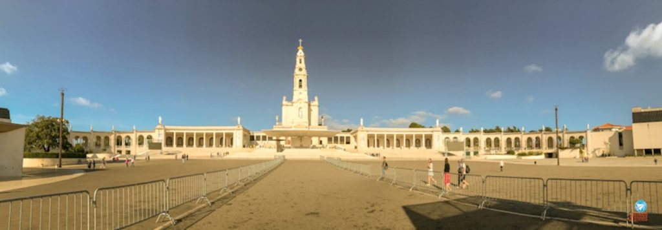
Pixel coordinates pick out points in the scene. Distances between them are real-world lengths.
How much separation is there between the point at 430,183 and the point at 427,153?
2324 inches

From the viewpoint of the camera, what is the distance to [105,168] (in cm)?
3506

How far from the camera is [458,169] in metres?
17.1

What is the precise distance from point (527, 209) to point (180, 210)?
34.8 ft

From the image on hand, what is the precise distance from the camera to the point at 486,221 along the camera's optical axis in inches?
360

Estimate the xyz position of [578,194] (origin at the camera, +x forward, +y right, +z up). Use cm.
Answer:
(1395, 972, -314)

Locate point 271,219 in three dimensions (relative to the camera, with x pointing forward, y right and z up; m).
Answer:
(9.45, -1.57, -2.78)

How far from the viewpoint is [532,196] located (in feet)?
45.4

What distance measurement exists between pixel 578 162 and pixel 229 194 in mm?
52190

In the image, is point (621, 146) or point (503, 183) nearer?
point (503, 183)

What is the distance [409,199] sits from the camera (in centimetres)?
1279

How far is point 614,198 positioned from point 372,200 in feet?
26.4

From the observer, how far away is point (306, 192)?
14.7 metres

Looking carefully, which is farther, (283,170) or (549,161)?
(549,161)

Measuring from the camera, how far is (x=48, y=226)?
852cm

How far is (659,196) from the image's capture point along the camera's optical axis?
44.1 feet

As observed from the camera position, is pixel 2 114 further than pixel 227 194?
Yes

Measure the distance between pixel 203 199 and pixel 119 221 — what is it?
13.0ft

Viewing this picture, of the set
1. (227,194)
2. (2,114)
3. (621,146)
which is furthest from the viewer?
(621,146)

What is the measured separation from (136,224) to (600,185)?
19.9 meters

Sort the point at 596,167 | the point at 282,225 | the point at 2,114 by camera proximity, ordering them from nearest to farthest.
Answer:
the point at 282,225 → the point at 2,114 → the point at 596,167

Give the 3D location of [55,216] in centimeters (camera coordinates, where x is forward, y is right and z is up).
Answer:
(973, -756, -278)

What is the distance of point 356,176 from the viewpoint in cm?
2272
